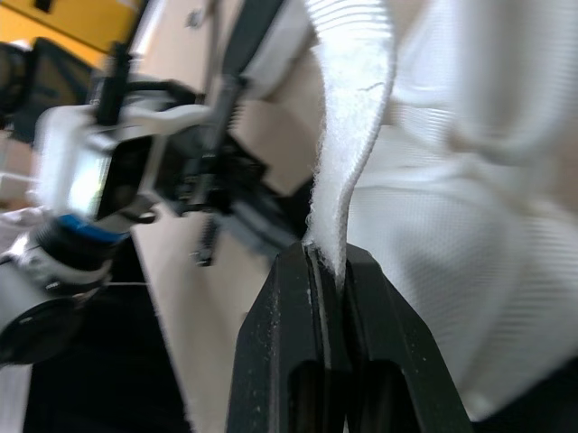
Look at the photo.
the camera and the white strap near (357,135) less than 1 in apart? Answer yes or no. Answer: No.
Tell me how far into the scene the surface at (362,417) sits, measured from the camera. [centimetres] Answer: Approximately 6 cm.
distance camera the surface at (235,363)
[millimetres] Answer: Approximately 60 mm.
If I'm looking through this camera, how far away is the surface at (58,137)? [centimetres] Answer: Approximately 15 cm.
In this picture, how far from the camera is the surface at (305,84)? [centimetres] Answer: Approximately 23 cm.
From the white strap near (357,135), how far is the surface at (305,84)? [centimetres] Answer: Approximately 18 cm.
